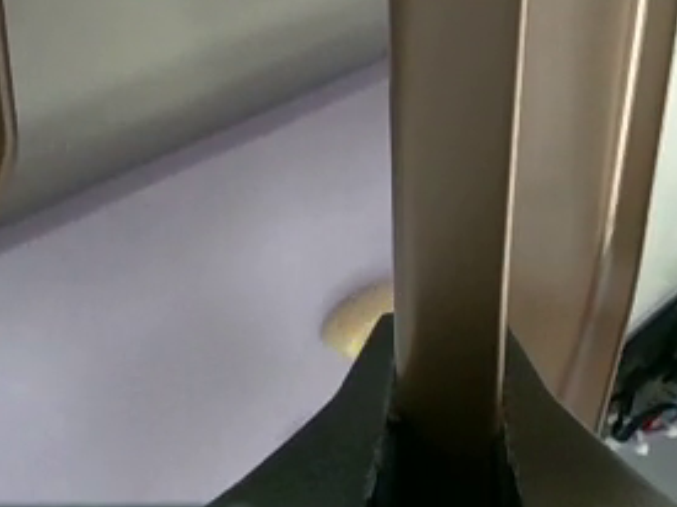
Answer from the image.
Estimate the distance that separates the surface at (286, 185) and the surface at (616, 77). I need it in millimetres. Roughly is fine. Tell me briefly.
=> About 103 mm apart.
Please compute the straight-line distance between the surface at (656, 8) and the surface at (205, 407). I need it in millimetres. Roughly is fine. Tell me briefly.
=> Around 188 mm, point to point.
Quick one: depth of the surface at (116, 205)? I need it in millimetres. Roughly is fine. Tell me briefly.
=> Roughly 254 mm.
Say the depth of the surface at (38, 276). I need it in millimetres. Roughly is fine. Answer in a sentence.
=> It's roughly 251 mm from the lens.
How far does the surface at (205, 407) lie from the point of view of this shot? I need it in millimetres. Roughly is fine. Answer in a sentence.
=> It's about 325 mm away.
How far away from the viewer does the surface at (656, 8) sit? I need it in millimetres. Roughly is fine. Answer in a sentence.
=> The surface at (656, 8) sits about 246 mm away.
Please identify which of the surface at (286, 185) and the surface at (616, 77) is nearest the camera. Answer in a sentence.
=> That would be the surface at (616, 77).
